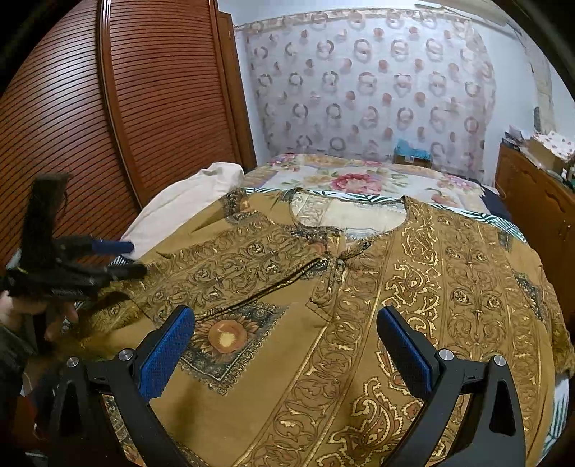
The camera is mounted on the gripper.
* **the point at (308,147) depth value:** 199 centimetres
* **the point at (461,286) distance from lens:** 17 centimetres
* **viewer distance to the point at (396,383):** 12 centimetres
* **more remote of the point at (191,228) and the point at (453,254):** the point at (191,228)
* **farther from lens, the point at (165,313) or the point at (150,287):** the point at (150,287)
